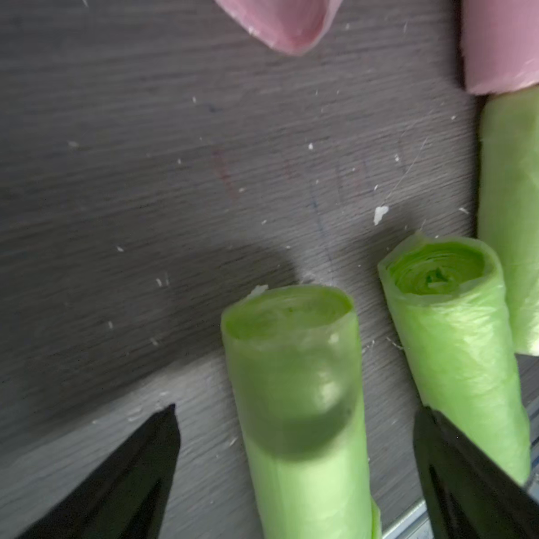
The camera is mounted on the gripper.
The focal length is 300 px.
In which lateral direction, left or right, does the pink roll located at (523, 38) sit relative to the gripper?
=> From what I can see, right.
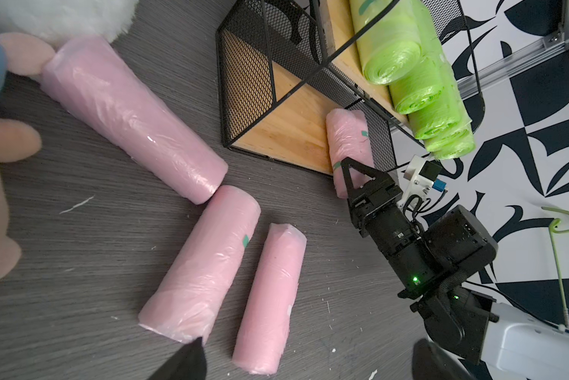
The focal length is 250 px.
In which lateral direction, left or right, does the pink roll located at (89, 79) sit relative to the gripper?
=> From what I can see, left.
